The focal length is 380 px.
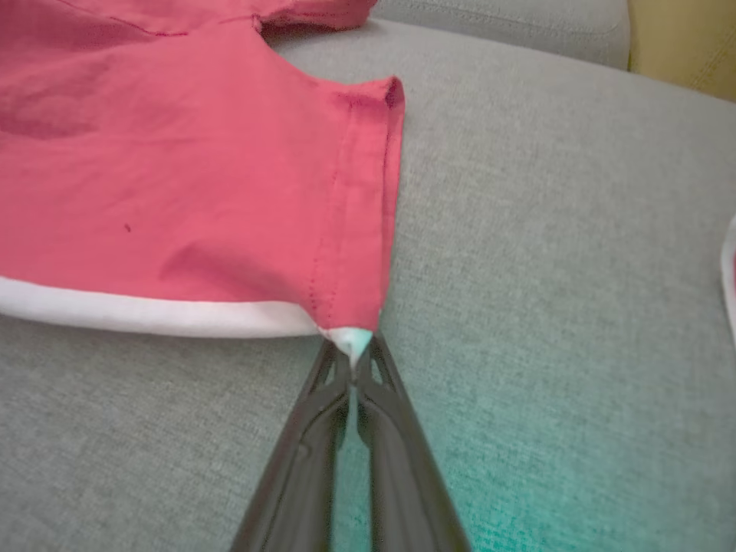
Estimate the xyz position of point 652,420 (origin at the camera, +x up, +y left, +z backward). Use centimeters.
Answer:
(-4.1, -8.1, -10.7)

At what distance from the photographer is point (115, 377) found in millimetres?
105

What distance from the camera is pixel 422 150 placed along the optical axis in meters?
0.17

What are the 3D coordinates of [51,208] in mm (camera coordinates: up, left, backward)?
(25, 119, -136)

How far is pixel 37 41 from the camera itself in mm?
179

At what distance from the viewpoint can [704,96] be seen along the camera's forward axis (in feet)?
0.79

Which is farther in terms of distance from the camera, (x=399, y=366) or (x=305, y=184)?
(x=305, y=184)

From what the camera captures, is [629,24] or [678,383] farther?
[629,24]

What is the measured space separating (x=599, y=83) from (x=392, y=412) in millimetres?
249

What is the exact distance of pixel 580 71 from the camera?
0.24 meters

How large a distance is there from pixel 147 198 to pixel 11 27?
0.13m

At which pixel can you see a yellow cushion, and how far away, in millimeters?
[731,54], 323 millimeters

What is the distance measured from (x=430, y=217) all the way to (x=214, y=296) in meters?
0.08

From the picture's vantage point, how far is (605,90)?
227 mm

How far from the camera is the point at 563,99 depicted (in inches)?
8.30

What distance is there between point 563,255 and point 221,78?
0.523ft

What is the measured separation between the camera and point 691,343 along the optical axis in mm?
122

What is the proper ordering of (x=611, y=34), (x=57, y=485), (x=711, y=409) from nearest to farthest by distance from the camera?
(x=57, y=485) → (x=711, y=409) → (x=611, y=34)
